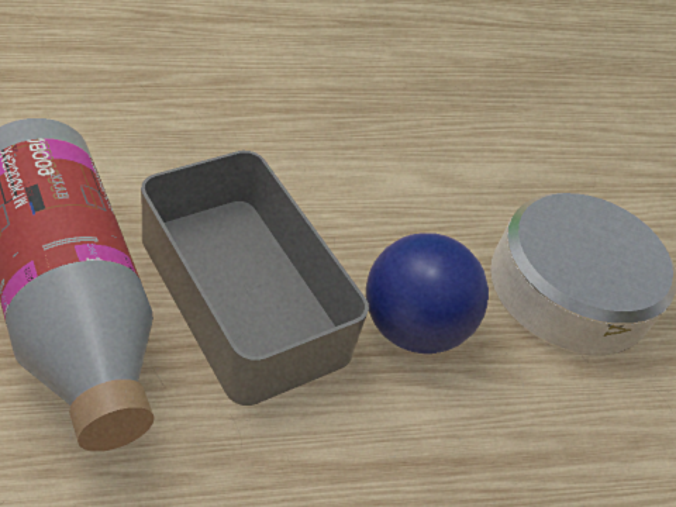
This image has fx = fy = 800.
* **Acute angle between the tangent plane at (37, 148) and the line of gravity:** 86 degrees
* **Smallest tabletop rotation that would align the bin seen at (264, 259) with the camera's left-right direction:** 58 degrees
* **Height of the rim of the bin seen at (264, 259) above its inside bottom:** 0.036 m
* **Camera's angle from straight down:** 42 degrees
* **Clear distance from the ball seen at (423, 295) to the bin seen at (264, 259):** 0.006 m
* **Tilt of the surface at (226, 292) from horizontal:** 0 degrees
